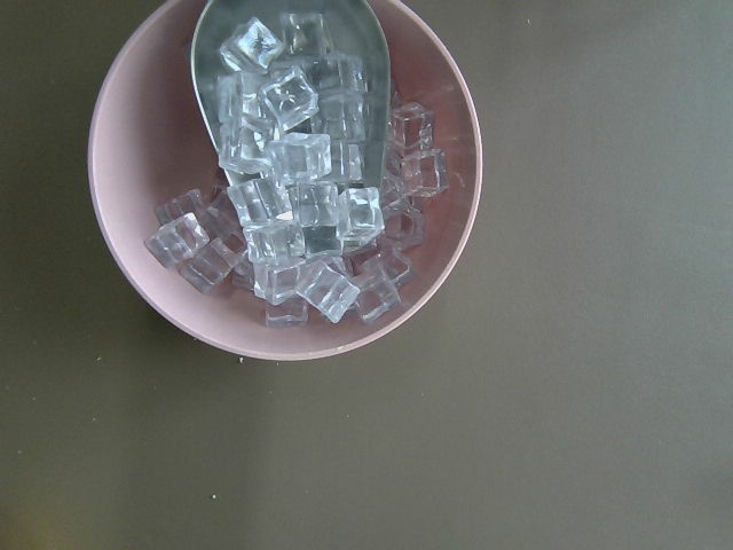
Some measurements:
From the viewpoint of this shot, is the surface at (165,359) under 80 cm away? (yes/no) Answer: yes
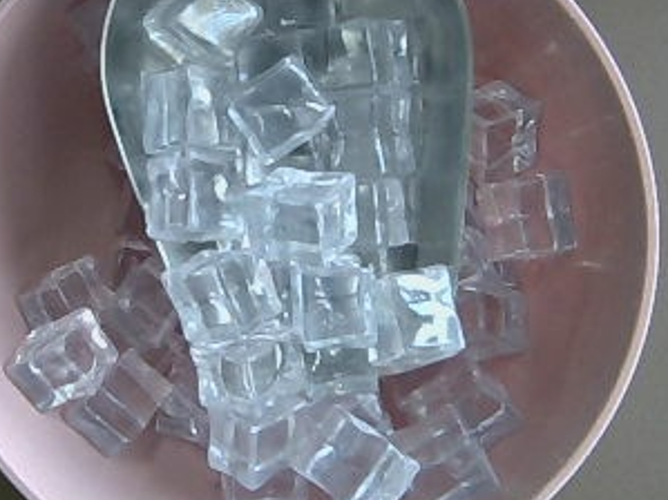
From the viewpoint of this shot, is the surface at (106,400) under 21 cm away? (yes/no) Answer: no
